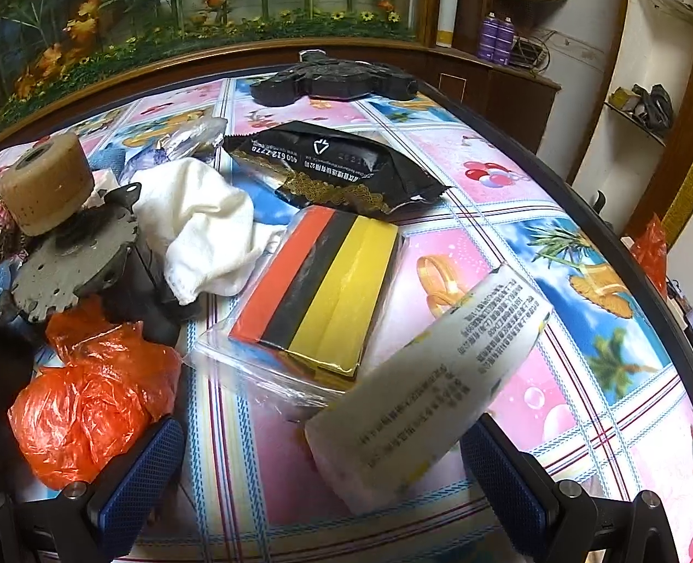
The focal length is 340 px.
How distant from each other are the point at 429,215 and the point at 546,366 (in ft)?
0.367

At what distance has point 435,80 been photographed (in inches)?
44.87

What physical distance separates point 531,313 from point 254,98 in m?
0.383

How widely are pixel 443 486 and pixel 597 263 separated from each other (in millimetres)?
180

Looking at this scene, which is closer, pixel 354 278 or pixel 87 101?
pixel 354 278

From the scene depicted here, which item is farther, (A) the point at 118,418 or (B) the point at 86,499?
(A) the point at 118,418

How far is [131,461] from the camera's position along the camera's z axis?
0.069m

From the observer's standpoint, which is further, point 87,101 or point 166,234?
point 87,101

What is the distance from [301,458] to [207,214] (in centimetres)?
11.7

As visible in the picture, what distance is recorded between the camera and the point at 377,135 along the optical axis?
285 millimetres

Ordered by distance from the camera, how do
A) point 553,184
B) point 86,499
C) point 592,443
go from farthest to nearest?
1. point 553,184
2. point 592,443
3. point 86,499

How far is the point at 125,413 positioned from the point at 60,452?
0.095 feet

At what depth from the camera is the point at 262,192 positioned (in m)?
0.212

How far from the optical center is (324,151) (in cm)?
19.0

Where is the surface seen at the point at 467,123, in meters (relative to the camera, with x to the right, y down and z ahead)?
(0.141, -0.186, 0.345)

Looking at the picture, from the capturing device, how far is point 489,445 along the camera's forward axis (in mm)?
86

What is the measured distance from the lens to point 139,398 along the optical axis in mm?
88

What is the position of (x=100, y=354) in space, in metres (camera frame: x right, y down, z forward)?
(-0.081, 0.022, 0.089)

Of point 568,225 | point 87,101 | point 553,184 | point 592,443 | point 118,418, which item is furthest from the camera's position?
point 87,101

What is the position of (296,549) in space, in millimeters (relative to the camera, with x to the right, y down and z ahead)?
(-15, 84, 81)

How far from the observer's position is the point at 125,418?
0.269ft

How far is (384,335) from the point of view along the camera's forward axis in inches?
5.56
